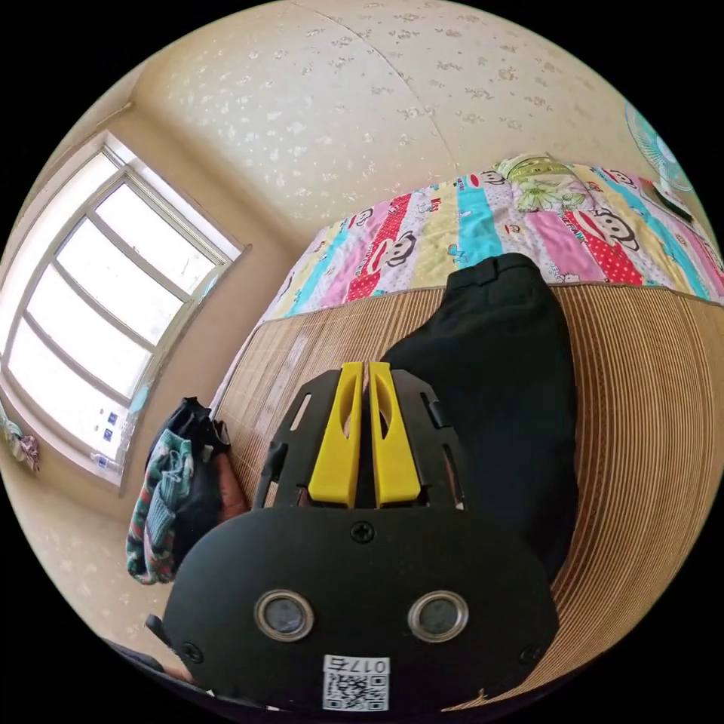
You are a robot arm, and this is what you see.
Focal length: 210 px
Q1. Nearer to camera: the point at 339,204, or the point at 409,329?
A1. The point at 409,329.

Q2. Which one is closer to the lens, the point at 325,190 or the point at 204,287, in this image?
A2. The point at 325,190.

